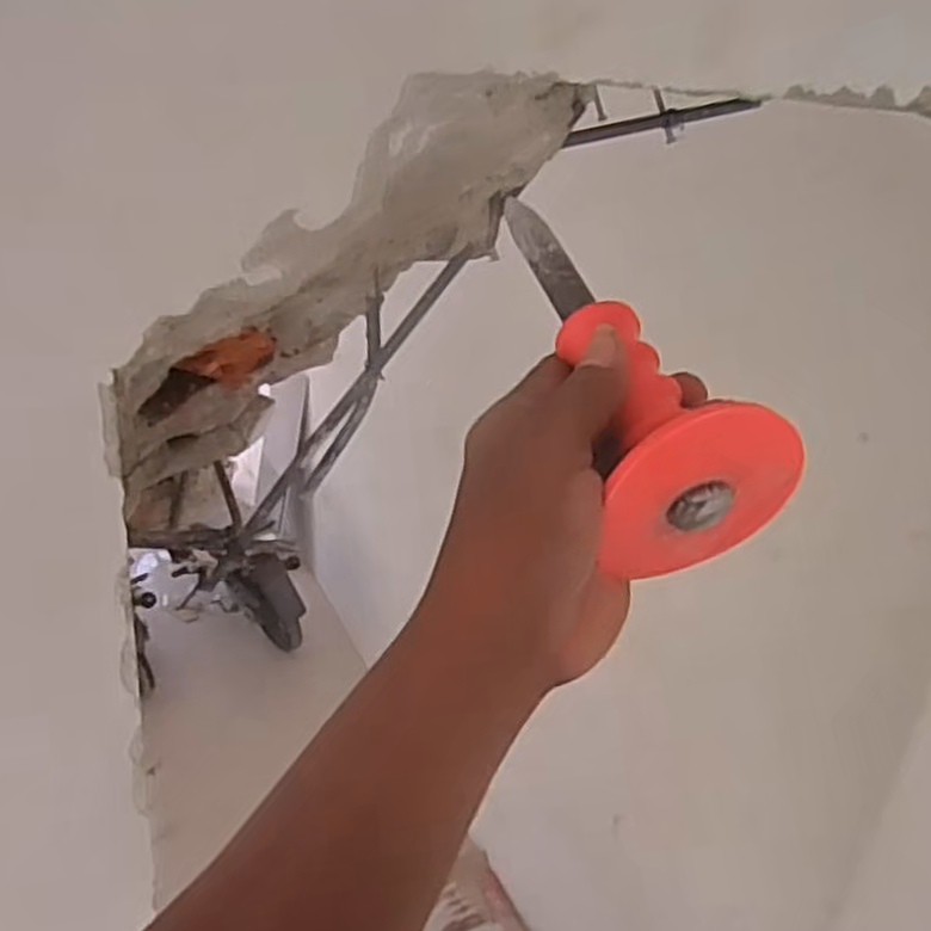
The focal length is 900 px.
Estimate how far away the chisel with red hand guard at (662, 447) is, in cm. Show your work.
Endpoints: (519, 201), (626, 579)
Actual size: about 14.9 cm
Apparent size = sqrt((626 - 519)^2 + (579 - 201)^2) = 393 px
Distance from the camera = focal length * actual size / apparent size = 900 * 14.9 / 393 = 34.1 cm
